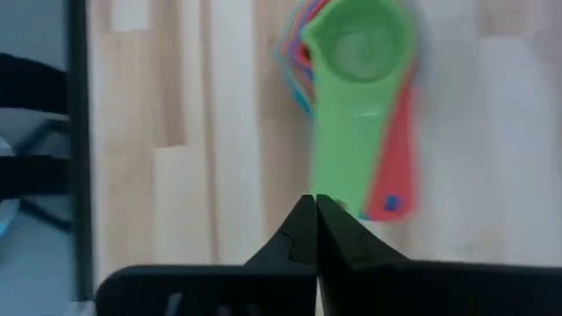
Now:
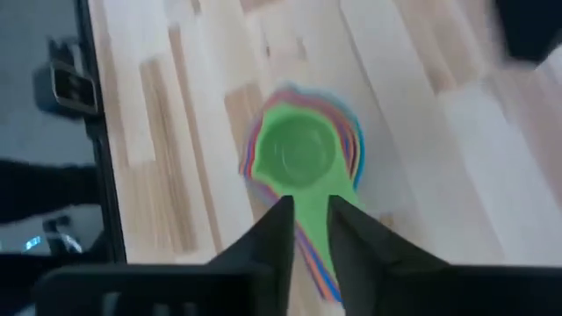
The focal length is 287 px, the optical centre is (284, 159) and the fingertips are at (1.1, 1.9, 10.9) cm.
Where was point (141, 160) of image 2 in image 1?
[130, 27]
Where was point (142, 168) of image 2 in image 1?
[130, 35]
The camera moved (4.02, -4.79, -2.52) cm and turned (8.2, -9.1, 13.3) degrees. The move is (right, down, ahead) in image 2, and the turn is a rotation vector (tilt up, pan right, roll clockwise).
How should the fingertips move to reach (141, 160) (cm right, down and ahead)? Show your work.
Same point in image 1: (130, 27)
Lens distortion: small
Without the rotation = (130, 27) rotated by (-8.2, 9.1, -13.3) degrees = (171, 110)
Disparity in y = 110 - 160 = -50 px
Pixels from centre = 110 - 159 = -49 px
Depth = (focal length * move down - pixels from centre * move ahead) / disparity = (287 * (-4.79) - (-49) * (-2.52)) / (-50) = (-1374.73 - 123.48) / (-50) = -1498.21 / (-50) = 30.0 cm
Right of the camera = (x - centre x) * depth / focal length = (141 - 284) * 30.0 / 287 = -14.9 cm
Down from the camera = (y - centre y) * depth / focal length = (160 - 159) * 30.0 / 287 = 0.1 cm
From the fingertips = (right, down, depth) - fingertips = (-14.9, 0.1, 30.0) - (1.1, 1.9, 10.9) = (-16.0, -1.8, 19.1) cm
Between the fingers? no
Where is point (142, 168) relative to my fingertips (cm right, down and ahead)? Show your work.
Same point in image 1: (130, 35)
Lens distortion: small
Without the rotation = (130, 35) rotated by (-8.2, 9.1, -13.3) degrees = (172, 117)
Disparity in y = 117 - 168 = -51 px
Pixels from centre = 117 - 159 = -42 px
Depth = (focal length * move down - pixels from centre * move ahead) / disparity = (287 * (-4.79) - (-42) * (-2.52)) / (-51) = (-1374.73 - 105.84) / (-51) = -1480.57 / (-51) = 29.0 cm
Right of the camera = (x - centre x) * depth / focal length = (142 - 284) * 29.0 / 287 = -14.3 cm
Down from the camera = (y - centre y) * depth / focal length = (168 - 159) * 29.0 / 287 = 0.9 cm
From the fingertips = (right, down, depth) - fingertips = (-14.3, 0.9, 29.0) - (1.1, 1.9, 10.9) = (-15.4, -1.0, 18.1) cm
Between the fingers? no
